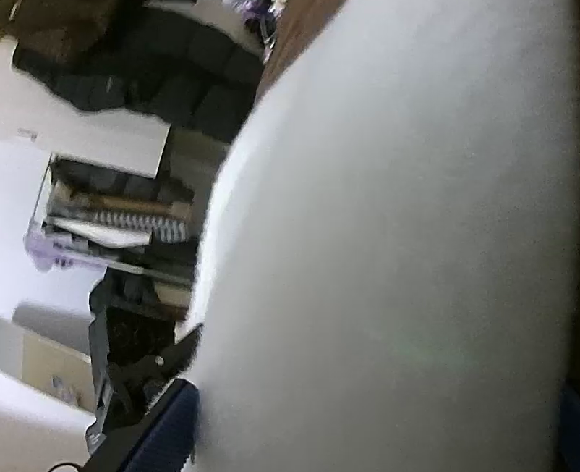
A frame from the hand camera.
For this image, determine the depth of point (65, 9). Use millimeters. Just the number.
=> 1340
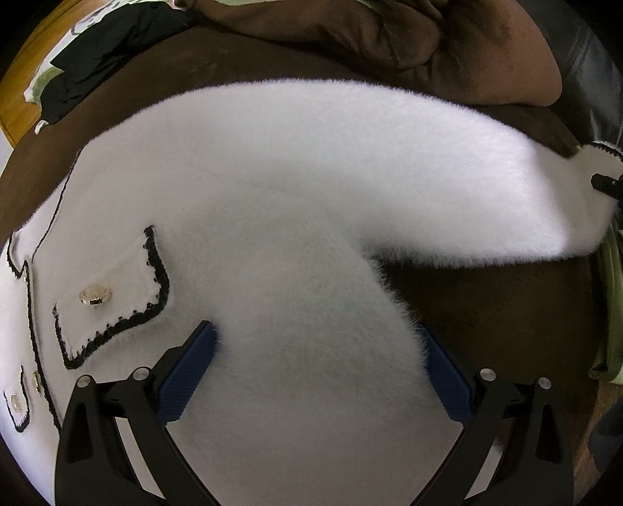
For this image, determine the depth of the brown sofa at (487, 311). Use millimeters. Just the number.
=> 99
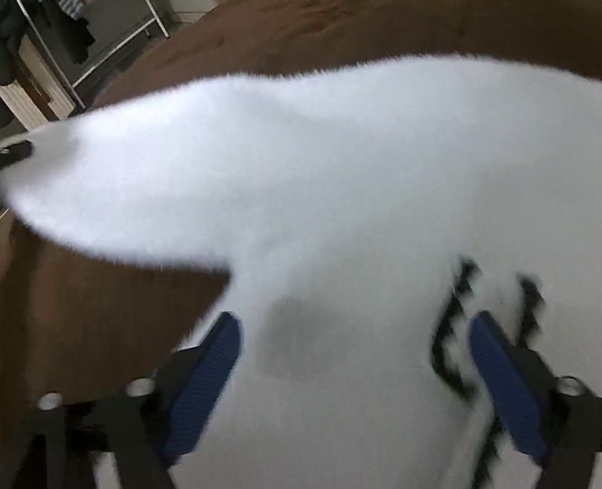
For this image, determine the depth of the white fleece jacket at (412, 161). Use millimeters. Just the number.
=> 167
